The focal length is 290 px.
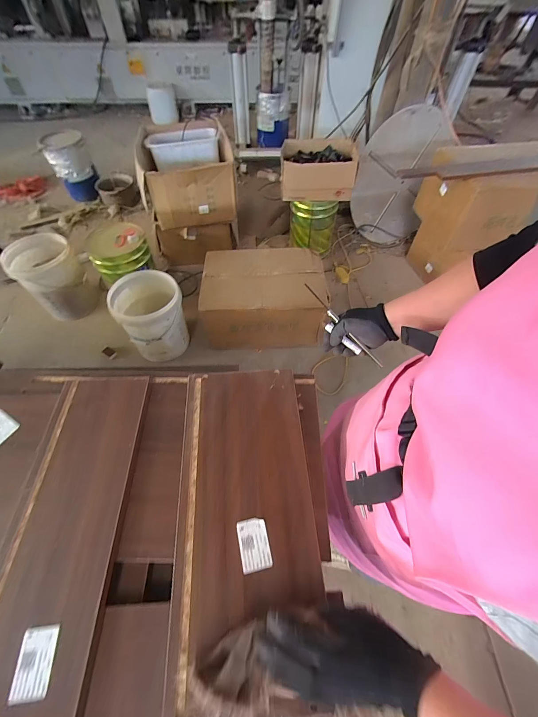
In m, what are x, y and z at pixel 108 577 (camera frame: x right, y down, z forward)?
(-0.223, 0.304, 0.405)

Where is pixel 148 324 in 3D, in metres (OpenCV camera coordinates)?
(-0.529, -0.149, 1.287)

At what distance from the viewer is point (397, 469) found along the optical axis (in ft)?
1.066

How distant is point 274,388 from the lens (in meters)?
0.542

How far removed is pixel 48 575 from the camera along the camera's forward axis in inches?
15.33

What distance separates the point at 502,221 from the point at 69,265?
224.0cm

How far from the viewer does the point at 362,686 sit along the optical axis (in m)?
0.285

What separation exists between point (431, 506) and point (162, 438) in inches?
16.79

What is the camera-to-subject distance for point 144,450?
0.493 m

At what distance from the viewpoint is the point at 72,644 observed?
1.180 ft

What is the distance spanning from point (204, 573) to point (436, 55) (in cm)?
269.8

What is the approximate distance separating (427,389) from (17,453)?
613mm

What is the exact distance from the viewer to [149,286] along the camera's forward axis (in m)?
1.432

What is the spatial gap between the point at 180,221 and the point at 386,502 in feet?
5.442

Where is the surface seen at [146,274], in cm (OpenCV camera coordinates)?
(-58.2, -39.6, 138.8)

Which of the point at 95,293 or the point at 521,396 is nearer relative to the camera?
the point at 521,396

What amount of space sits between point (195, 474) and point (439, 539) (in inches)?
14.08

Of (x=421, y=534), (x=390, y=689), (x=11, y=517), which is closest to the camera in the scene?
(x=421, y=534)

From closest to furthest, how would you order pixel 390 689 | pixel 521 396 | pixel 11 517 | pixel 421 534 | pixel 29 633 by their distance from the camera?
1. pixel 521 396
2. pixel 421 534
3. pixel 390 689
4. pixel 29 633
5. pixel 11 517

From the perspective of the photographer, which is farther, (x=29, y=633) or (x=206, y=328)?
(x=206, y=328)

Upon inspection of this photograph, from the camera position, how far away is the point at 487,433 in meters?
0.181

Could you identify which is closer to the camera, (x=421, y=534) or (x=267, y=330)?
(x=421, y=534)

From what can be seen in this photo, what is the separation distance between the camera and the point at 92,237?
143.8 centimetres
